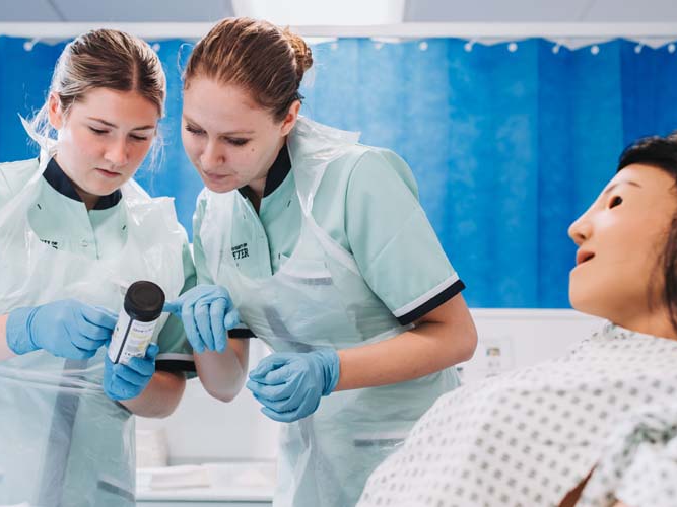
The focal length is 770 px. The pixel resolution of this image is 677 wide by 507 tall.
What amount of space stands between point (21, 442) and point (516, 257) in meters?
1.62

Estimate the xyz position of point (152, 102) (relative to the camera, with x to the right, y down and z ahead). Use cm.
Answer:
(-33, -27, 138)

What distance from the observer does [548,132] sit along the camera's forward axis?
249cm

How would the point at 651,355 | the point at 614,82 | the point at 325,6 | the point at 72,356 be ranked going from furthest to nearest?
the point at 325,6, the point at 614,82, the point at 72,356, the point at 651,355

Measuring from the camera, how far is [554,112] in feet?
8.19

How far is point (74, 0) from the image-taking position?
2.92 meters

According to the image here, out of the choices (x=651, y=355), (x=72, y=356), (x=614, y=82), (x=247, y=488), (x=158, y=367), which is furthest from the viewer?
(x=614, y=82)

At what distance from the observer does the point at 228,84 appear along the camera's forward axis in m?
1.22

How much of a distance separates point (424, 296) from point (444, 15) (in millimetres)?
2149

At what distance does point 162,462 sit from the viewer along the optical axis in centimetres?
231

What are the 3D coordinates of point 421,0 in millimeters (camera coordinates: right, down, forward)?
(320, -972, 2957)

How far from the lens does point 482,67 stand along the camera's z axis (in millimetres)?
2514

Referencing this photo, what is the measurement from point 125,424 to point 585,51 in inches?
74.8

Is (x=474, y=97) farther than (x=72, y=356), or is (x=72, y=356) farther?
(x=474, y=97)

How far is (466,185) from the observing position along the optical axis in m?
2.47

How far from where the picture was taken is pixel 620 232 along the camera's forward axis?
2.89 ft

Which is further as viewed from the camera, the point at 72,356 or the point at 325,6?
the point at 325,6

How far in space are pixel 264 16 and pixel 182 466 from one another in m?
1.80

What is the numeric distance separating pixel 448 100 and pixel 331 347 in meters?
1.39

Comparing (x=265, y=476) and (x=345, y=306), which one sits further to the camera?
(x=265, y=476)

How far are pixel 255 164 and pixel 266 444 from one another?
1329 mm

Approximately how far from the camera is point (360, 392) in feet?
4.34

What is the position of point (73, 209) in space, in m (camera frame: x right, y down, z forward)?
(-0.48, -0.08, 1.39)
